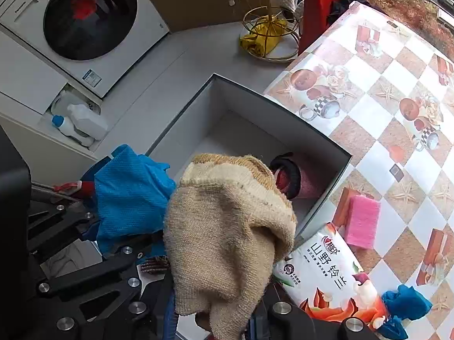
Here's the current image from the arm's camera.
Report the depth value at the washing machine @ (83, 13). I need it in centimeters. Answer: 73.4 centimeters
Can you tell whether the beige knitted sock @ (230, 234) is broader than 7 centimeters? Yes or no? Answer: no
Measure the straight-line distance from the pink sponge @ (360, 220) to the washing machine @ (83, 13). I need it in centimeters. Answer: 127.5 centimeters
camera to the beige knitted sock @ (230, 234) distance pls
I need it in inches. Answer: 3.4 inches
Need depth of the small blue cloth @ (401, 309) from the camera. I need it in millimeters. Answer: 215 millimeters
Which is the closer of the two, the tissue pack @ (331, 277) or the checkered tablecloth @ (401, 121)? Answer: the tissue pack
